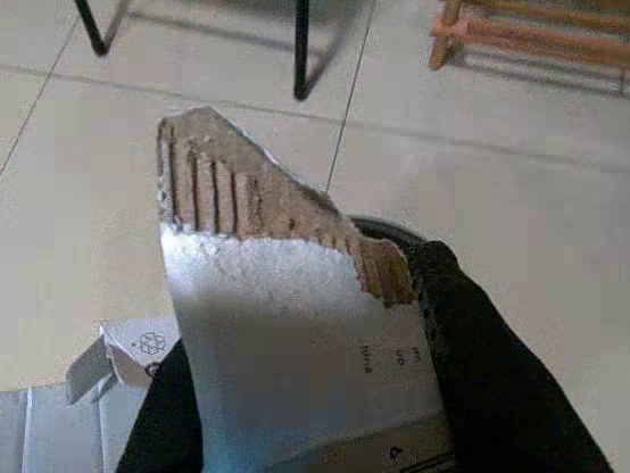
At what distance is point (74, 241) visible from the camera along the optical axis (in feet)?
2.340

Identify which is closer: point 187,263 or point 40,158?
point 187,263

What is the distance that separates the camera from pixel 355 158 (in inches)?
27.96

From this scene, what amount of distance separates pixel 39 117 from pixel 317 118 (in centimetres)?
49.1

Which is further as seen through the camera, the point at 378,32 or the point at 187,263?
the point at 378,32

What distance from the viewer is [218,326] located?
61mm

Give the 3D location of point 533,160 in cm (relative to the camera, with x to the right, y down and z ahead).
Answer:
(32.6, -11.3, 68.6)

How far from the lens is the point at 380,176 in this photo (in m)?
0.699

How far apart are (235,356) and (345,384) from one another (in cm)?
1.5

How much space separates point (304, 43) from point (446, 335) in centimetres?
66.4

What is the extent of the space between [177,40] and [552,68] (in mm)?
632

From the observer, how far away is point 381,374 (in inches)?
2.48

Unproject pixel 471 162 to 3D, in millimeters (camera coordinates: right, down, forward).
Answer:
(235, -112, 693)

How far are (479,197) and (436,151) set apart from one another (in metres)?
0.095

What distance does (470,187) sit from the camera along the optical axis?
68.2 cm

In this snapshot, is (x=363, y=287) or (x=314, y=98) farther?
(x=314, y=98)

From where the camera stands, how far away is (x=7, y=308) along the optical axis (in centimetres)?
69.1

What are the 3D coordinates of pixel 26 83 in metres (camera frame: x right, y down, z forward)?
(-0.522, -0.277, 0.815)

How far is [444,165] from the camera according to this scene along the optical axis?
69.5cm

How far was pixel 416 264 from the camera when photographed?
76 millimetres

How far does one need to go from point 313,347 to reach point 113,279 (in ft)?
2.284
